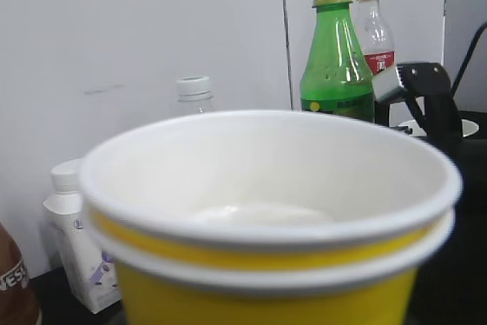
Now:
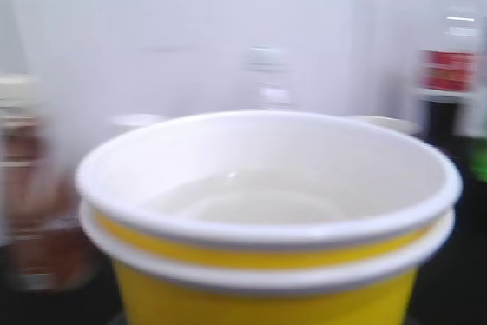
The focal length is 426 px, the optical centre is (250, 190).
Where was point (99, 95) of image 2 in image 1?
out of view
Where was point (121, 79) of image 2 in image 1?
out of view
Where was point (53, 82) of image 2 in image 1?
out of view
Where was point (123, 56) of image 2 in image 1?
out of view
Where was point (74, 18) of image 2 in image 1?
out of view
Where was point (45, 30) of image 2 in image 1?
out of view
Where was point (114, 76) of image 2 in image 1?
out of view
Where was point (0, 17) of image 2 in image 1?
out of view
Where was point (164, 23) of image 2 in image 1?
out of view
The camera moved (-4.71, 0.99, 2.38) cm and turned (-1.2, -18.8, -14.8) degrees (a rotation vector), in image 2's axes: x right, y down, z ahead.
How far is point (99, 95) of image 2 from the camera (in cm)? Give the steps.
Same point in image 1: out of view, so can't triangulate
Estimated depth: about 37.3 cm
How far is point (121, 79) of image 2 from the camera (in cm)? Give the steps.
Same point in image 1: out of view, so can't triangulate
Estimated depth: about 37.3 cm
